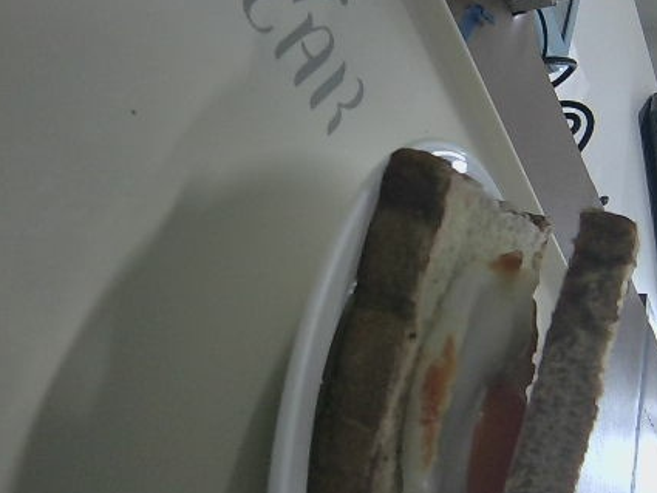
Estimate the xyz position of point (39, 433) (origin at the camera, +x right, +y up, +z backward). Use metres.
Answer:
(-0.056, -0.036, -0.142)

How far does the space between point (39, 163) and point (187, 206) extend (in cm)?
4.1

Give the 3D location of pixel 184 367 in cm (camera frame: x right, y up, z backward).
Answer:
(-3.4, -2.9, -17.4)

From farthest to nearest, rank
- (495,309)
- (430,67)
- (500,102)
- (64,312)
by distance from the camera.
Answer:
1. (500,102)
2. (430,67)
3. (495,309)
4. (64,312)

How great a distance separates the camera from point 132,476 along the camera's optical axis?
0.160m

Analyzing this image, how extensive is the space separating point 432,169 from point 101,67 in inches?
3.03

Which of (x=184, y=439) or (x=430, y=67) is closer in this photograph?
(x=184, y=439)

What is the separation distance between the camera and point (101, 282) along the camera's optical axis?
0.155 m

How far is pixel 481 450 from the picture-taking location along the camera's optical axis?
0.607 feet

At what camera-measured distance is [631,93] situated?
3.667 ft

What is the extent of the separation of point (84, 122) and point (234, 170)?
48 mm

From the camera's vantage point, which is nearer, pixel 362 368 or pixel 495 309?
pixel 362 368

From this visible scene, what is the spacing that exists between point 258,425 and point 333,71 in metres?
0.113

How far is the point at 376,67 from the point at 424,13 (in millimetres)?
43

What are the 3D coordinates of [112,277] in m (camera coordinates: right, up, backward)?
(-0.047, -0.007, -0.157)

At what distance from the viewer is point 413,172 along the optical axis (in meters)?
0.164

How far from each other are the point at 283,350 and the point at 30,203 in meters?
0.088

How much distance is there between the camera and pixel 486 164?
0.334 meters

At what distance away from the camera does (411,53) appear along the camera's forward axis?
0.279 metres

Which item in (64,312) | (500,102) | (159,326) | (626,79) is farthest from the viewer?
(626,79)

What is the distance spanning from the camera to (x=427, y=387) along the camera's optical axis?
6.49 inches

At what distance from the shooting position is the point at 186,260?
17.6cm

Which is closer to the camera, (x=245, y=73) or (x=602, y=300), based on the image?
(x=602, y=300)
